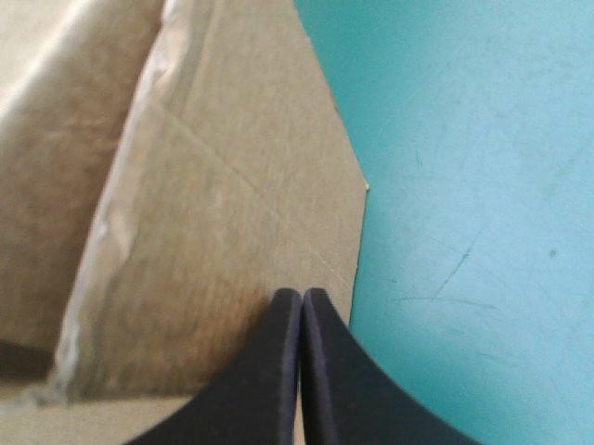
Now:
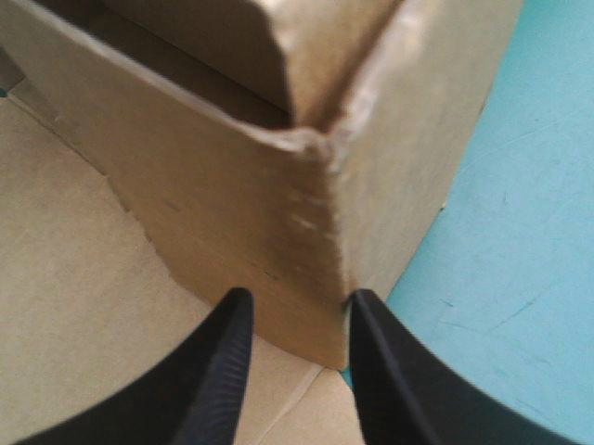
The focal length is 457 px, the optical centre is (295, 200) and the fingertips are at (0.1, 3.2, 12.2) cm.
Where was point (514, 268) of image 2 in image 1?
[443, 225]
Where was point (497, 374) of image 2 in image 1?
[453, 333]
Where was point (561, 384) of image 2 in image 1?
[513, 325]
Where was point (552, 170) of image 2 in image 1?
[455, 113]
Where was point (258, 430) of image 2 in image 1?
out of view
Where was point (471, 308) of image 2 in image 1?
[413, 277]
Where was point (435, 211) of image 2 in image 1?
[362, 196]
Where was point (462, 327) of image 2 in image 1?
[410, 299]
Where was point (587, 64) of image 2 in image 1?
out of view
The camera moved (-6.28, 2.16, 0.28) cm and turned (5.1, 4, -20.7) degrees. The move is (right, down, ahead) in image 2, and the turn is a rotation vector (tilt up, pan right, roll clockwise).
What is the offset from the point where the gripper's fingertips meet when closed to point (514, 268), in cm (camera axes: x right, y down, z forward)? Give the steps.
Same point in image 1: (443, 225)
Lens distortion: small
With the camera's turn undone = (443, 225) rotated by (-5.1, -4, 20.7) degrees = (385, 309)
Disparity in x = 385 - 514 = -129 px
Pixels from centre = 385 - 295 = 90 px
Depth = (focal length * move right - pixels from centre * move ahead) / disparity = (457 * (-6.28) - 90 * 0.28) / (-129) = (-2869.96 - 25.2) / (-129) = -2895.16 / (-129) = 22.4 cm
Right of the camera ≈ 10.6 cm
Down from the camera ≈ 3.3 cm
From the fingertips = (right, down, depth) - fingertips = (10.6, 3.3, 22.4) - (0.1, 3.2, 12.2) = (10.5, 0.1, 10.2) cm
Is that point where the fingertips would close? no
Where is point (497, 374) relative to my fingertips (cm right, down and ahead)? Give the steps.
Same point in image 1: (453, 333)
Lens distortion: small
With the camera's turn undone = (453, 333) rotated by (-5.1, -4, 20.7) degrees = (359, 418)
Disparity in x = 359 - 497 = -138 px
Pixels from centre = 359 - 295 = 64 px
Depth = (focal length * move right - pixels from centre * move ahead) / disparity = (457 * (-6.28) - 64 * 0.28) / (-138) = (-2869.96 - 17.92) / (-138) = -2887.88 / (-138) = 20.9 cm
Right of the camera ≈ 9.1 cm
Down from the camera ≈ 7.8 cm
From the fingertips = (right, down, depth) - fingertips = (9.1, 7.8, 20.9) - (0.1, 3.2, 12.2) = (9.0, 4.6, 8.7) cm
Is that point where the fingertips would close? no
